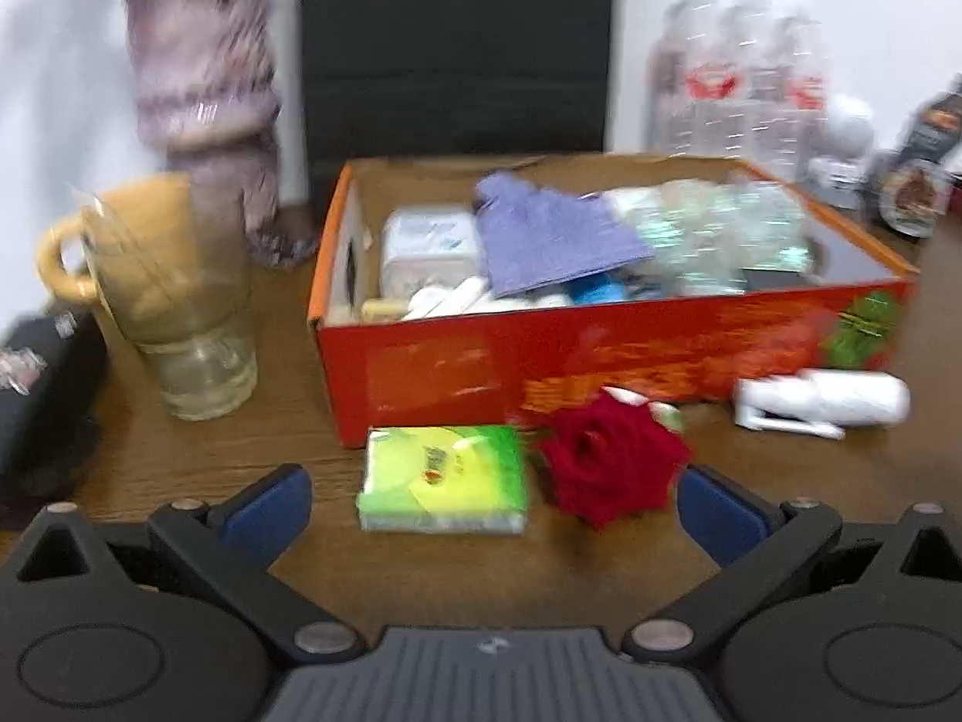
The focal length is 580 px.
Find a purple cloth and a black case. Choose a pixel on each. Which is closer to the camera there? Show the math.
Purple cloth: pixel (554, 234), depth ~ 36.7 cm
Black case: pixel (18, 404), depth ~ 21.7 cm
Compare the depths: 21.7 < 36.7
Answer: black case
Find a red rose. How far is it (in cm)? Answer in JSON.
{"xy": [612, 458], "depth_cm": 22.0}
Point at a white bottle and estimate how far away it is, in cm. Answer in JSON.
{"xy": [824, 400], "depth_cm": 25.2}
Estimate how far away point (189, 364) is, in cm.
27.1
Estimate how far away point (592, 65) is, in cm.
44.0
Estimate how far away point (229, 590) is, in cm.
6.7
